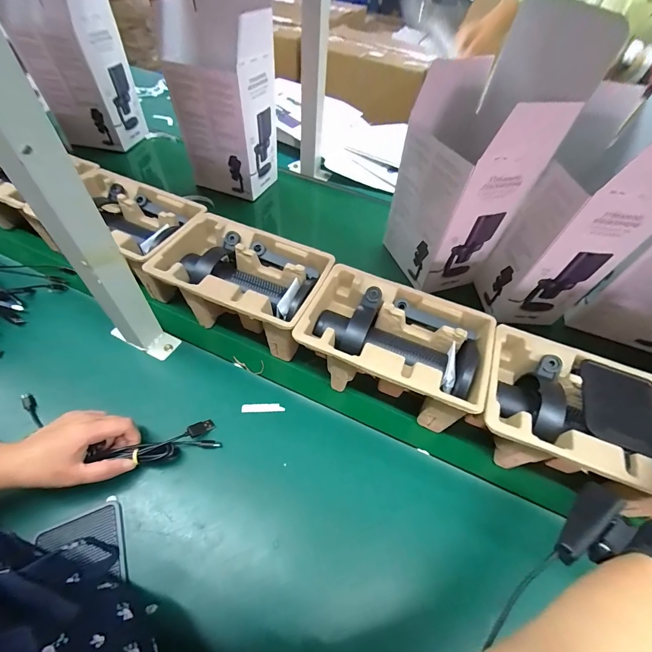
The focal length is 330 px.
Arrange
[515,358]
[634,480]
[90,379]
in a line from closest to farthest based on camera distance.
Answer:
[634,480]
[515,358]
[90,379]

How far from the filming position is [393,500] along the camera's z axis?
0.404 metres

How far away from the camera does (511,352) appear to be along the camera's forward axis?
0.420 meters

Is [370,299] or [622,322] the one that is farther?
[622,322]

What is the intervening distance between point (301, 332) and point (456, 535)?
28.4 centimetres

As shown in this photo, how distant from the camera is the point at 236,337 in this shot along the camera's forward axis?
51.7 cm

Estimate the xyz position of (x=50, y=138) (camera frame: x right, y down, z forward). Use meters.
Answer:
(-0.225, -0.153, 0.268)

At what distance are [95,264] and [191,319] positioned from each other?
0.633ft

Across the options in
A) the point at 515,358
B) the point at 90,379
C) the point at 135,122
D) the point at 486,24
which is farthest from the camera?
the point at 135,122

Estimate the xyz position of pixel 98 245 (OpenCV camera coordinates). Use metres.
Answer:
(-0.244, -0.086, 0.353)

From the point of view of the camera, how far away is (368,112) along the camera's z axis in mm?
1384

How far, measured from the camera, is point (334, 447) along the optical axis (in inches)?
17.54

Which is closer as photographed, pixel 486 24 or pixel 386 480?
pixel 386 480

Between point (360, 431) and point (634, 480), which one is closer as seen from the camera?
point (634, 480)

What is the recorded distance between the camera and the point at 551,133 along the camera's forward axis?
39.1 centimetres

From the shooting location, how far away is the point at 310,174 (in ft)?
2.511

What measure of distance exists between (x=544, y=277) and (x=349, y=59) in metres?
1.190

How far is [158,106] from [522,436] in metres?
1.277

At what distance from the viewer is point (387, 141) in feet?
2.992

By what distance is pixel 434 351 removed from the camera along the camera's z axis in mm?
430

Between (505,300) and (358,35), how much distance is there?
5.269 ft

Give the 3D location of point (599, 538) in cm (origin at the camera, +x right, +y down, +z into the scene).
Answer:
(22.6, 17.6, 27.2)

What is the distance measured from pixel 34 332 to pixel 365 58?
1371 mm
